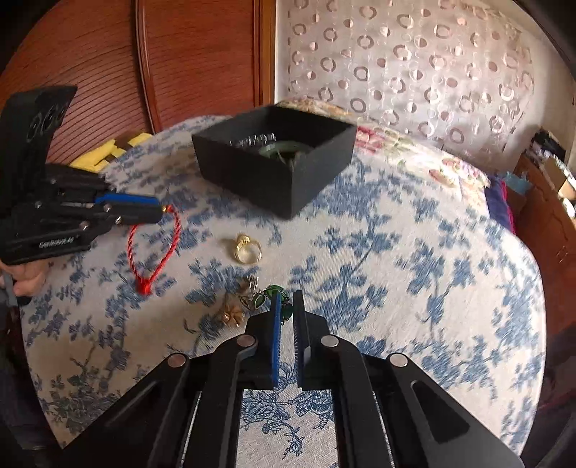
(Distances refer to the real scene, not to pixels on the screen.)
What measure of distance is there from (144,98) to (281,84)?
1.75 m

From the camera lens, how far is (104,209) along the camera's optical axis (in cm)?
11.8

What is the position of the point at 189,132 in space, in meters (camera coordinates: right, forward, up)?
(-0.178, 0.341, 0.201)

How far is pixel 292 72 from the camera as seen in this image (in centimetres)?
175.0

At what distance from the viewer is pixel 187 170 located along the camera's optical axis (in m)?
0.25

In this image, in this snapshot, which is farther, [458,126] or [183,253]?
[458,126]

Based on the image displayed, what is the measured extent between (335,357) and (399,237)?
5.74 inches

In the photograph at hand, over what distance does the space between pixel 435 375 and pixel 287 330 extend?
10.9cm

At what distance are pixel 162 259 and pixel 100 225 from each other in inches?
2.55

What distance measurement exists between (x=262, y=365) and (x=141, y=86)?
40.76 inches

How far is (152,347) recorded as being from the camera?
4.62 inches

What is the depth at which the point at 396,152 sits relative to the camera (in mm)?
915

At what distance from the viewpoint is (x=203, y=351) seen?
12.0 centimetres

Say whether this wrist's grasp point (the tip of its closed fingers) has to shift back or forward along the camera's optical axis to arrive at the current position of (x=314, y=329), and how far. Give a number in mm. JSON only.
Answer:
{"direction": "back", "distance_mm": 40}

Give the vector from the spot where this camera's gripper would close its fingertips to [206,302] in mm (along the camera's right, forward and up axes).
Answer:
(-56, 13, -5)

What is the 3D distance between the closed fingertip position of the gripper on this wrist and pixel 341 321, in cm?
3.8

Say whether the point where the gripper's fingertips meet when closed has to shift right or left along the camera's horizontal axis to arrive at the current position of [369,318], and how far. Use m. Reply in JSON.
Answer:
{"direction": "right", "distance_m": 0.054}

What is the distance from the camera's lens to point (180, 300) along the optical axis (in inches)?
5.61

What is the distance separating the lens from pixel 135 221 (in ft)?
0.48

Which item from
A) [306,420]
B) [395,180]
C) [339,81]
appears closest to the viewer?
[306,420]

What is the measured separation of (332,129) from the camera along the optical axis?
0.23 meters

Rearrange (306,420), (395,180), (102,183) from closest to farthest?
(306,420) → (102,183) → (395,180)

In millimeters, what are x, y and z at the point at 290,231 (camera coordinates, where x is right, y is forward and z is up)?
(3, 185, 10)

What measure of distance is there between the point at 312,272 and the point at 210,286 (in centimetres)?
7.4

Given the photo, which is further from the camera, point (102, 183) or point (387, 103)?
point (387, 103)

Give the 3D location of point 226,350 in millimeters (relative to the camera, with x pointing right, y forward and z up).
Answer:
(-22, 72, -39)

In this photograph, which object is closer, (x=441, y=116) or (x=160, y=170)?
(x=160, y=170)
